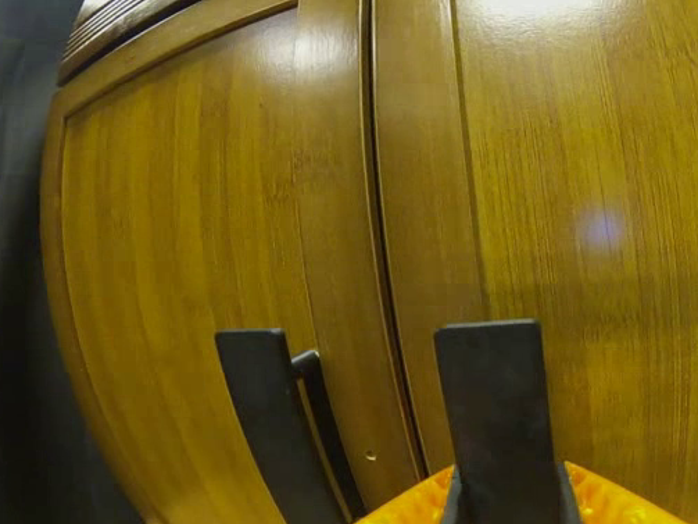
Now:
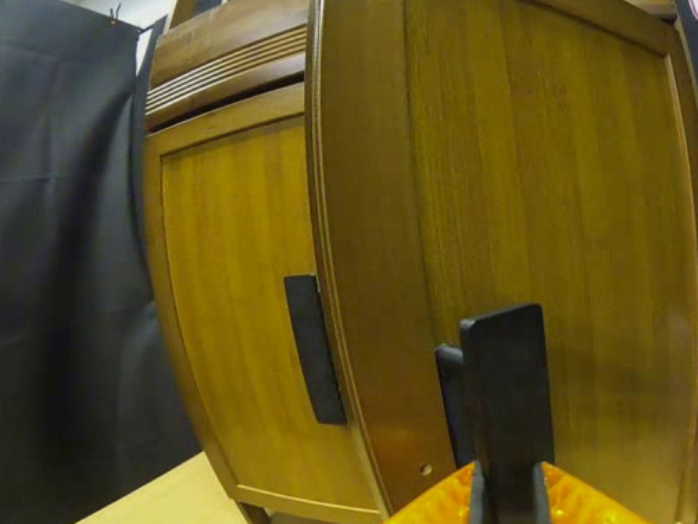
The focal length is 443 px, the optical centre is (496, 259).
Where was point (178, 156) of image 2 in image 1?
[85, 113]
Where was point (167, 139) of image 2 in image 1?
[75, 91]
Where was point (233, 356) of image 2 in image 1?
[176, 448]
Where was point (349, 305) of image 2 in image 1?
moved
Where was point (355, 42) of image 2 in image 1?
moved
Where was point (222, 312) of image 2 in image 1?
[147, 377]
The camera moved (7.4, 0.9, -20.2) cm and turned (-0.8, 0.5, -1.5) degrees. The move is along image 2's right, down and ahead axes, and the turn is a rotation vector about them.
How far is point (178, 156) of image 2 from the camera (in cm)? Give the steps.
Match in image 1: (85, 113)
Lens distortion: too large to triangulate
Estimated depth ≈ 37.7 cm
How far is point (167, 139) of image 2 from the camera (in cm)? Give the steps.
Match in image 1: (75, 91)
Lens distortion: too large to triangulate
Estimated depth ≈ 37.2 cm
